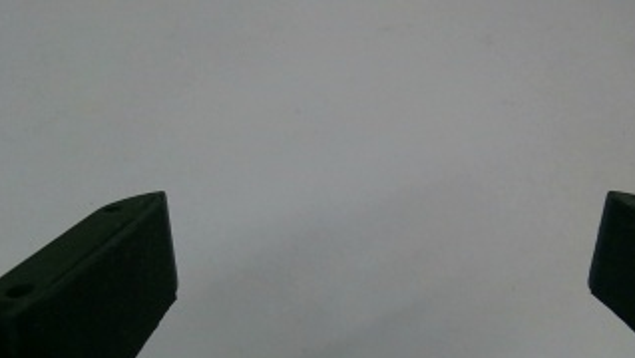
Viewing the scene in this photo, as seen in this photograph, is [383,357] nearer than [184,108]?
Yes

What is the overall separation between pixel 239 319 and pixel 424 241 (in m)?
0.097

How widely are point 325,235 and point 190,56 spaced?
0.146 m

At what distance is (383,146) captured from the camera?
0.812ft

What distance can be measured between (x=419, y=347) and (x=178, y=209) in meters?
0.130

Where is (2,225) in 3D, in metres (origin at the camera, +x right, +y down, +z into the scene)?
(-0.141, 0.021, 0.203)

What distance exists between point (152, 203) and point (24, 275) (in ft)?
0.080

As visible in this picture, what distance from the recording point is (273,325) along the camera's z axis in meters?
0.185

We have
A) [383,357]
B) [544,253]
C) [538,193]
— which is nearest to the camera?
[383,357]

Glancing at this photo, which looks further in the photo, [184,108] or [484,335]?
[184,108]

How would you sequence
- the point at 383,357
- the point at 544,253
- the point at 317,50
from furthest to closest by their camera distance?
the point at 317,50
the point at 544,253
the point at 383,357

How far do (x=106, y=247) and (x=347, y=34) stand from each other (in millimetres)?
260

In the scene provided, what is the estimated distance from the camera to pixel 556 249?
0.712 ft

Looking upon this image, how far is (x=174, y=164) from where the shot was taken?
9.04 inches

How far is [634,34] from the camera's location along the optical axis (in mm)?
334

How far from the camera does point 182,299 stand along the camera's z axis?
0.620 ft

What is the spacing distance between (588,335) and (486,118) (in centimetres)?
13.8

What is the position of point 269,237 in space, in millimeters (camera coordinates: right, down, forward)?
(-23, 29, 209)

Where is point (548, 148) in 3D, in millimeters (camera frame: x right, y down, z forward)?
(143, -19, 257)

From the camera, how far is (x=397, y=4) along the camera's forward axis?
1.069ft

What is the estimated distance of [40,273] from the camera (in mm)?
66

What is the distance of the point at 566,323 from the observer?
0.194m

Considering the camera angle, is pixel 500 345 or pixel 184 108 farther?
pixel 184 108
